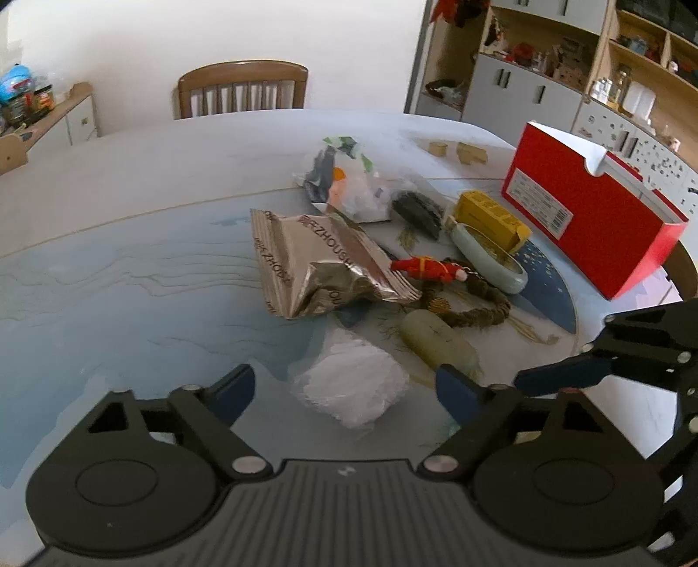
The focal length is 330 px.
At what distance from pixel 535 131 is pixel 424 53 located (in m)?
3.054

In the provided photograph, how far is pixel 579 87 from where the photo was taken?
1477mm

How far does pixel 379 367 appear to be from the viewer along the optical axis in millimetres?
164

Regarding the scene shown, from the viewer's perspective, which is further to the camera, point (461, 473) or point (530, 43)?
point (530, 43)

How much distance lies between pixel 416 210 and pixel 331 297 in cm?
13.0

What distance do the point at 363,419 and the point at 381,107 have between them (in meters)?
1.462

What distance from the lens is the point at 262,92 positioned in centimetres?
99.8

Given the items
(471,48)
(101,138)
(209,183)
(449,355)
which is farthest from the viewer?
(471,48)

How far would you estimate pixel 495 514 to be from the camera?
0.129ft

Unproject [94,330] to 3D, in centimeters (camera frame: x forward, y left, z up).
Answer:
(17.2, 17.1, -2.6)

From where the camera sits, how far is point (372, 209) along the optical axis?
10.78 inches

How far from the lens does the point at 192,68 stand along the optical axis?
33.56 inches

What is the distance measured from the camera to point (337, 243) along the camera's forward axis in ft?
0.634

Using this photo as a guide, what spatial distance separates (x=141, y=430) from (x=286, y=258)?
137 mm

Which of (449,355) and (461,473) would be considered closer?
(461,473)

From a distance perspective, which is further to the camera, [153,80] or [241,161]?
[153,80]

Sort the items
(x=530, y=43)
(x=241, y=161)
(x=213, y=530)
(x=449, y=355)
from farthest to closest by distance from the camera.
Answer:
(x=530, y=43), (x=241, y=161), (x=449, y=355), (x=213, y=530)

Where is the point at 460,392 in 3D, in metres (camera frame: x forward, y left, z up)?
(0.120, -0.046, -0.040)

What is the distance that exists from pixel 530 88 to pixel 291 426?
2569mm

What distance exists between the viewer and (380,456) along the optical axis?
0.152 meters

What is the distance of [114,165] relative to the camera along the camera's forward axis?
0.336 m

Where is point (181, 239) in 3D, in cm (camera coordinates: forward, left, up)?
(24.5, 13.8, 4.4)

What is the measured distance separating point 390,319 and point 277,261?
0.275 ft
